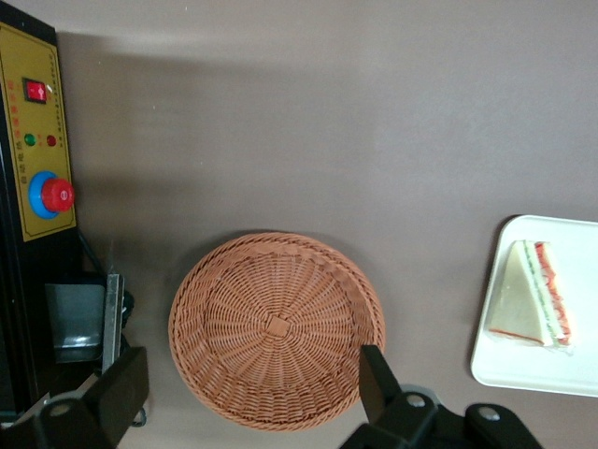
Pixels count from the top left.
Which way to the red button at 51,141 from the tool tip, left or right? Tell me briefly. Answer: The red button at 51,141 lies to the gripper's left.
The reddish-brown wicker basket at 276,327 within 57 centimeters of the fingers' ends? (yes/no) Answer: yes
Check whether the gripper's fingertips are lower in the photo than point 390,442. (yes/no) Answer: No.
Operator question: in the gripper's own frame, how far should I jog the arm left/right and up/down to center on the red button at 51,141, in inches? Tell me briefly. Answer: Shift 11.6 inches left and 4.4 inches up.
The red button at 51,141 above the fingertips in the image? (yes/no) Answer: Yes.
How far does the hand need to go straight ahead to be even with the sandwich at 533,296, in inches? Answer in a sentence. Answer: Projected onto the approach axis, the distance from the fingertips to the sandwich at 533,296 comes to 11.2 inches.
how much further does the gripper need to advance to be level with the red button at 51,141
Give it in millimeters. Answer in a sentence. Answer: Along where the gripper points, the separation between its tips and the red button at 51,141 is 306 millimeters.
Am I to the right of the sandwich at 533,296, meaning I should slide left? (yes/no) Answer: no
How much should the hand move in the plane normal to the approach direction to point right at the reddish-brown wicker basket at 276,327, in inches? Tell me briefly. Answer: Go 0.9 inches left and 5.8 inches down.
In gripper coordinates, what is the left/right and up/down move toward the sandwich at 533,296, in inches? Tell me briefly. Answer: It's 12.1 inches right and 3.2 inches down.
